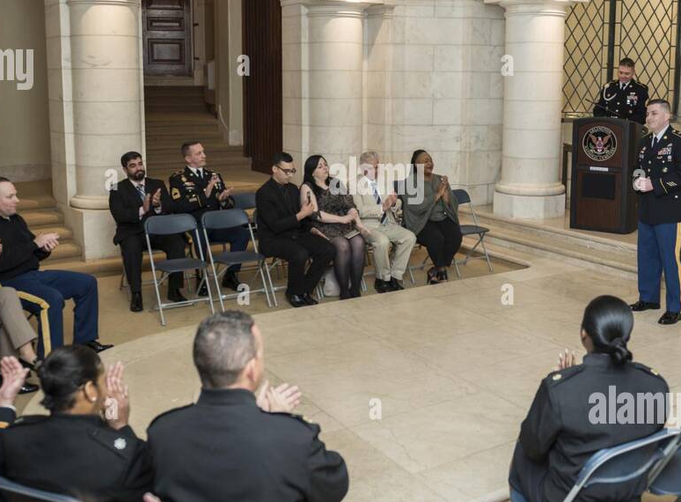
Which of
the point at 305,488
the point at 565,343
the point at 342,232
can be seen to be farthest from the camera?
the point at 342,232

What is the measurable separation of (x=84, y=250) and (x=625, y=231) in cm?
523

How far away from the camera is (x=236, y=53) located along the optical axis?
12479 millimetres

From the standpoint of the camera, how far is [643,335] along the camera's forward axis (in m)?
6.11

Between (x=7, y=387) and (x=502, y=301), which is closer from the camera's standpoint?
(x=7, y=387)

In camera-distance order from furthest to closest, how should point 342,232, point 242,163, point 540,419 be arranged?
point 242,163 > point 342,232 > point 540,419

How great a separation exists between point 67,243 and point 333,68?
3381mm

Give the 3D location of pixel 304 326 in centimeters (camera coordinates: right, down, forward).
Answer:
(-25, 54, 642)

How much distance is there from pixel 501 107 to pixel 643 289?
4131 millimetres

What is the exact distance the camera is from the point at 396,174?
10.1 meters

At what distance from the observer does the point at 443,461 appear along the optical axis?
430 cm

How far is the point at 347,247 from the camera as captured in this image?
7386 mm

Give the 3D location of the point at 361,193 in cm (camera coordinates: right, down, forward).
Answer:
(19, -51, 790)

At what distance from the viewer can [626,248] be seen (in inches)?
325

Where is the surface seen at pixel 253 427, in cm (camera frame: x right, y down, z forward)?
(-24, 49, 252)

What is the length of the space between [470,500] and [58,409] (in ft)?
6.53

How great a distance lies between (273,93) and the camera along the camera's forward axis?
37.9ft

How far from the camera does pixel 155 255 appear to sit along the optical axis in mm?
8877

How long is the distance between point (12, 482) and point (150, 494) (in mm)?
425

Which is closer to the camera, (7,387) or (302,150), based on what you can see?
(7,387)

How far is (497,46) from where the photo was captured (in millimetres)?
10067

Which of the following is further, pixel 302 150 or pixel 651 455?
pixel 302 150

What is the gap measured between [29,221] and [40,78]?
2.77 meters
